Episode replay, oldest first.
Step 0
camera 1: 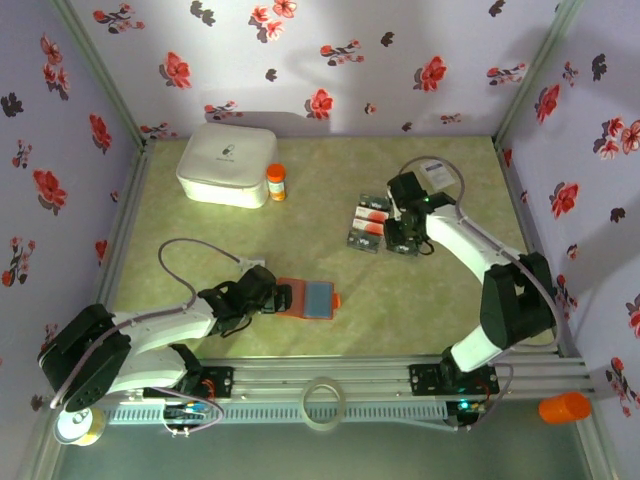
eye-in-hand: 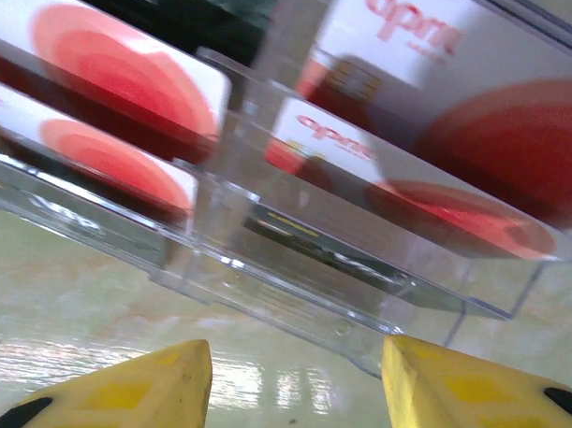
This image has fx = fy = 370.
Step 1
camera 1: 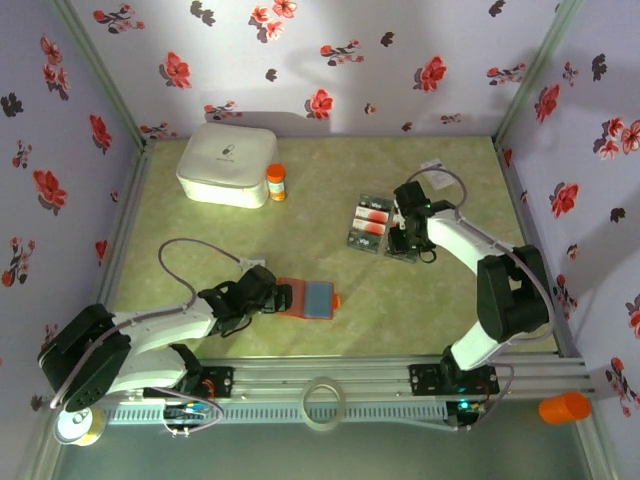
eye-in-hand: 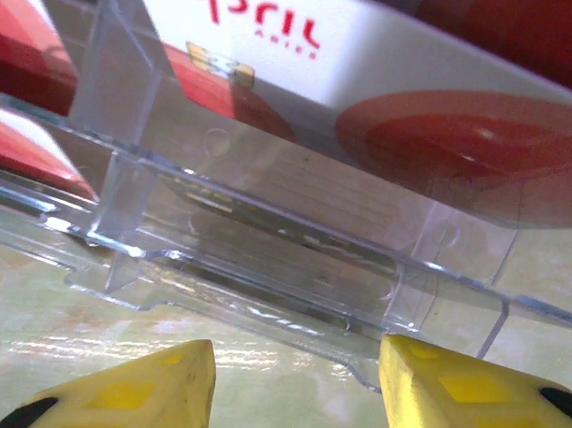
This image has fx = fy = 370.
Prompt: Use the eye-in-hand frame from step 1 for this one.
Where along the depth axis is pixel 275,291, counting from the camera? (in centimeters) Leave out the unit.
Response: 13.8

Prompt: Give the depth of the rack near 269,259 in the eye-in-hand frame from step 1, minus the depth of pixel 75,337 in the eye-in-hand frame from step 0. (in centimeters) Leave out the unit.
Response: -4.0

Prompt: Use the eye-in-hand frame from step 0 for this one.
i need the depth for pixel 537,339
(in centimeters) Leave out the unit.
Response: 19.4

